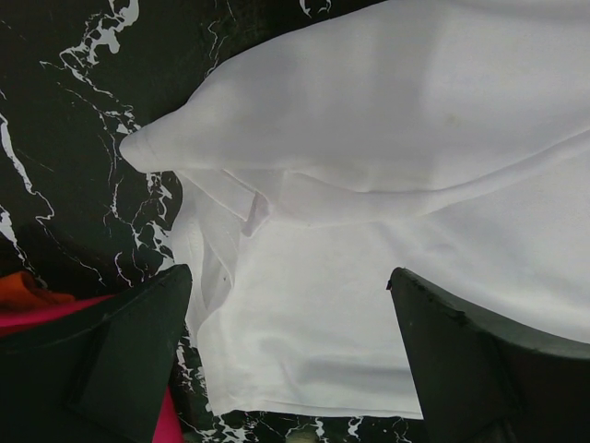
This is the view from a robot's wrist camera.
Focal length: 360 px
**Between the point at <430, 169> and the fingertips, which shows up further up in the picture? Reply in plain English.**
The point at <430, 169> is further up in the picture.

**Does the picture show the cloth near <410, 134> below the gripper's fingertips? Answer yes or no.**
No.

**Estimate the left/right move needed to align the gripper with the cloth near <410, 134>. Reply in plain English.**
The side offset from the fingertips to the cloth near <410, 134> works out to 2.3 in right.

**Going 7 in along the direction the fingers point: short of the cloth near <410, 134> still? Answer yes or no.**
no

